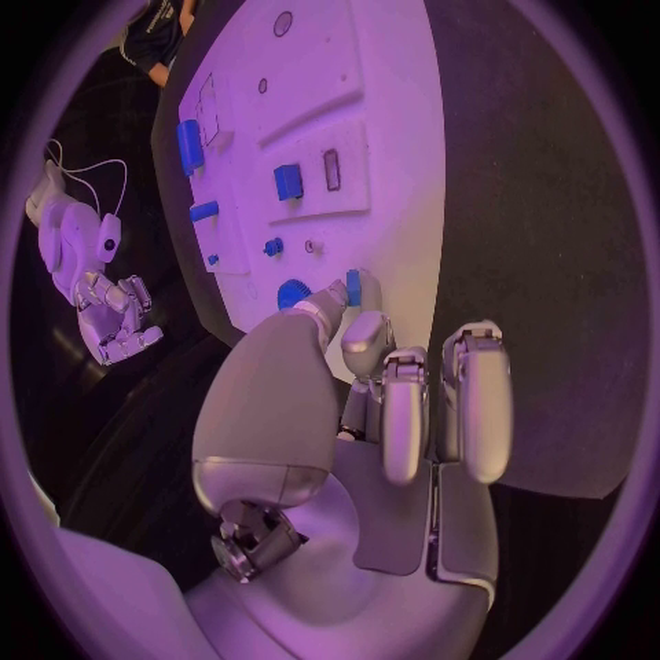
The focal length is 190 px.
Prompt: Please report the distance between the lens and pixel [369, 264]. Report lengths in cm.
Response: 15.0 cm, roughly.

Prompt: How far away does pixel [473, 211] sit from the point where this was shot in cm?
Response: Maybe 9.1 cm.

Prompt: How far do you reckon pixel [369, 264] is from pixel [369, 172] in cm?
Response: roughly 5.9 cm

Prompt: Not the pixel distance, the real one: how far is pixel [473, 211] from pixel [407, 222] in cm?
Response: They're about 4.6 cm apart.

Prompt: Is it pixel [409, 308] or pixel [407, 222] that's closer to the camera?
Response: Closer: pixel [407, 222]

Prompt: How far away does pixel [246, 197] sit from the point where this was shot in cm?
Response: The depth is 18.8 cm.

Prompt: If I'm looking through this camera, how far away is pixel [447, 256] in cm?
Response: Depth: 11.4 cm.

Prompt: How far does pixel [369, 172] lie from the point of view of this shot in cm?
Response: I'd say 11.4 cm.

